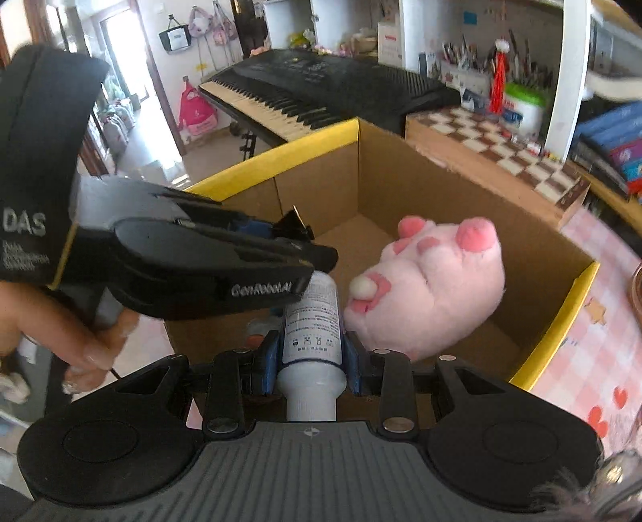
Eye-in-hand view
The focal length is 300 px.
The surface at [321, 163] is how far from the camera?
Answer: 10.3 inches
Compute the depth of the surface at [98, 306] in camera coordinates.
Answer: 4.1 inches
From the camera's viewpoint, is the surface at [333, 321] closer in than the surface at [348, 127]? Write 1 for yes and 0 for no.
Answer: 1
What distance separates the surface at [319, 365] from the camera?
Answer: 4.2 inches
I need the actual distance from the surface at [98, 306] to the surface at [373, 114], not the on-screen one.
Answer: 19.3 inches
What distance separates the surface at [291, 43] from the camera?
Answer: 38.8 inches
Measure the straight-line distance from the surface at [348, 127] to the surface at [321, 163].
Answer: 1.7 inches
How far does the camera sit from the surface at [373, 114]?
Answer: 17.9 inches
